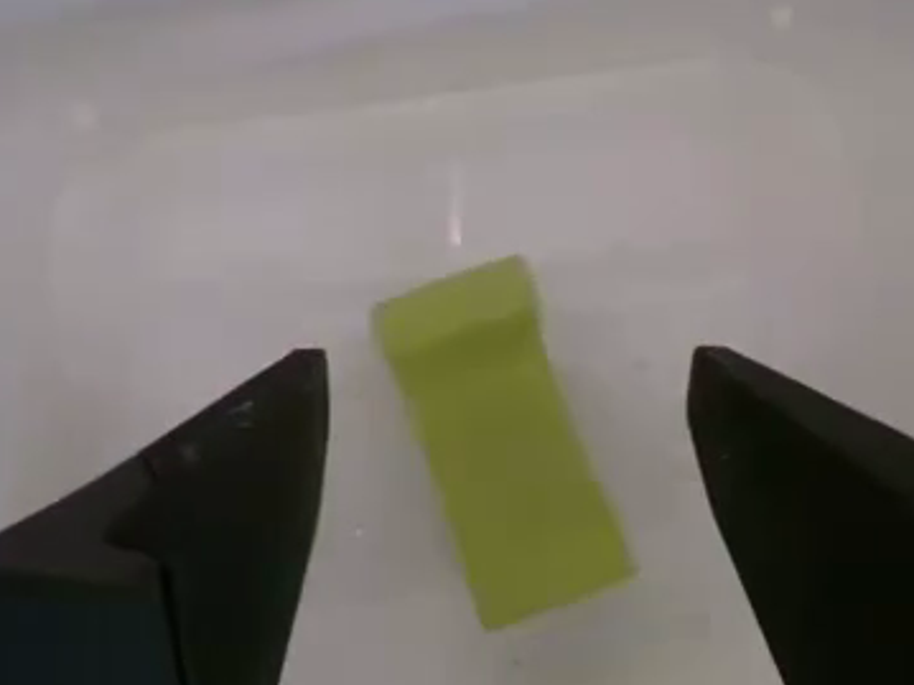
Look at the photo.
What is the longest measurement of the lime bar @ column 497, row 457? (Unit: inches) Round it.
3 inches
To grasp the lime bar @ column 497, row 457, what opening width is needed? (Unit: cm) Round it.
3 centimetres
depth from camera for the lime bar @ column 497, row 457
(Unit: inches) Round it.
6 inches
